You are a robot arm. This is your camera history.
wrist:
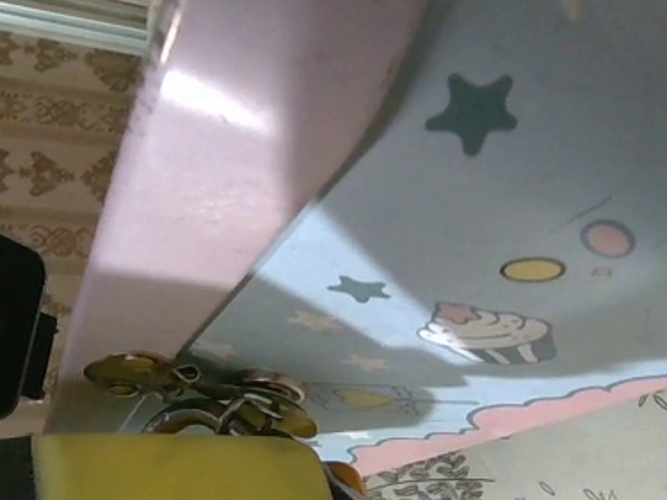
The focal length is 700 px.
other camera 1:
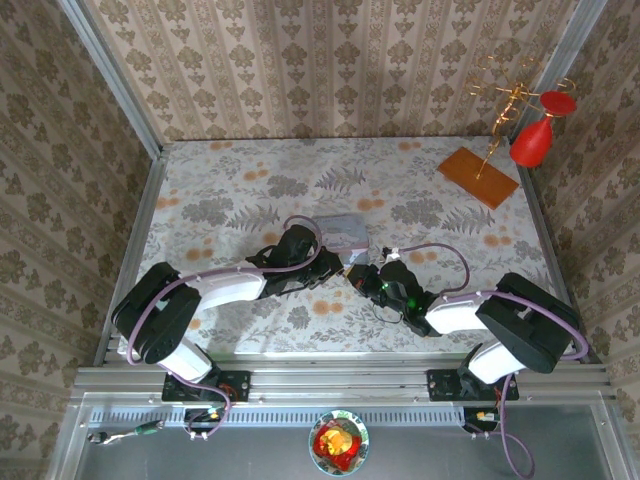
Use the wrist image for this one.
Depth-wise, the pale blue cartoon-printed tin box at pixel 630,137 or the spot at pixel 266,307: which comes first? the pale blue cartoon-printed tin box at pixel 630,137
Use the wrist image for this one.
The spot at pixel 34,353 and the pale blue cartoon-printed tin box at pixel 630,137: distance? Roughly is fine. 15 cm
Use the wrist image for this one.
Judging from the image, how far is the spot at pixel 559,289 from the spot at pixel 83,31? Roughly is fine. 81 cm
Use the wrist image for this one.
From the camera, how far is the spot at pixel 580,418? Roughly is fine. 15 cm
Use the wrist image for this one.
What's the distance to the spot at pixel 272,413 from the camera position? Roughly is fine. 11 cm
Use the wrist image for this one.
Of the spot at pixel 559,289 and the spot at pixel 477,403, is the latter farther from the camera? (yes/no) yes
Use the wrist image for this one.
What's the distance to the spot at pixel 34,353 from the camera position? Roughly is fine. 17 cm
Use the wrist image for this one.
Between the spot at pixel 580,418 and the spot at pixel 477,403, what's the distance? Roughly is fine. 6 cm
